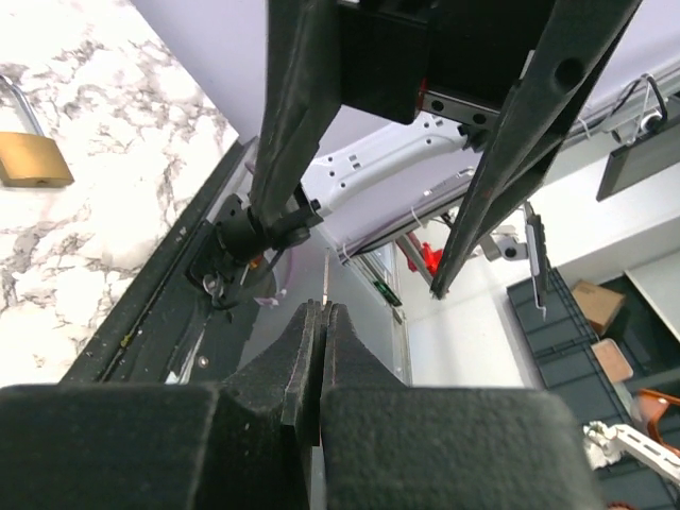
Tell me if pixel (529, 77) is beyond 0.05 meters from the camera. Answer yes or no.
Yes
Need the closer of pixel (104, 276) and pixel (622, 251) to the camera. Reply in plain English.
Of the two, pixel (104, 276) and pixel (622, 251), the one nearest the camera is pixel (104, 276).
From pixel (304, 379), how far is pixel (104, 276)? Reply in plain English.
In the real scene, pixel (304, 379) and pixel (104, 276) are separated by 0.37 meters, point to point.
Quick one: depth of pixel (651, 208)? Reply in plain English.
The distance between the lens and pixel (651, 208) is 2.69 meters.
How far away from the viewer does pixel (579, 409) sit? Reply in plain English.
The photo places pixel (579, 409) at a depth of 2.04 meters.
